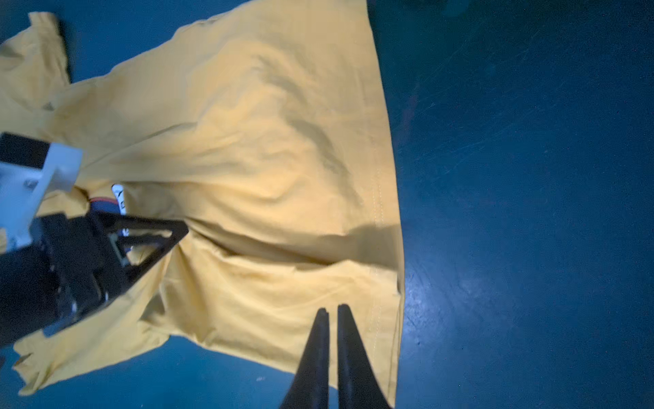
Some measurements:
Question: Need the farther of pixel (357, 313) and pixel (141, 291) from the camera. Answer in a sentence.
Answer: Seen from the camera, of pixel (357, 313) and pixel (141, 291) the further one is pixel (141, 291).

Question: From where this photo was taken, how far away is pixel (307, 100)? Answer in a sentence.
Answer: In this image, the depth of pixel (307, 100) is roughly 20.7 centimetres.

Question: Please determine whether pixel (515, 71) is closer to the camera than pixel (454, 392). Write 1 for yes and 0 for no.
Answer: 1

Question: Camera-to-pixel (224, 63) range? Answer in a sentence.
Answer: The estimated depth of pixel (224, 63) from the camera is 22.5 centimetres.

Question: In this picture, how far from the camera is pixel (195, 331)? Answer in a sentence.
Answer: The distance between the lens and pixel (195, 331) is 24.7 centimetres.

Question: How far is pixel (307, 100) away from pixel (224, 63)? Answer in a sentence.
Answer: The distance separating pixel (307, 100) and pixel (224, 63) is roughly 9.4 centimetres.

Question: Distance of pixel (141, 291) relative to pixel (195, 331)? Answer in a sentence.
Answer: distance from pixel (195, 331) to pixel (141, 291) is roughly 7.8 centimetres

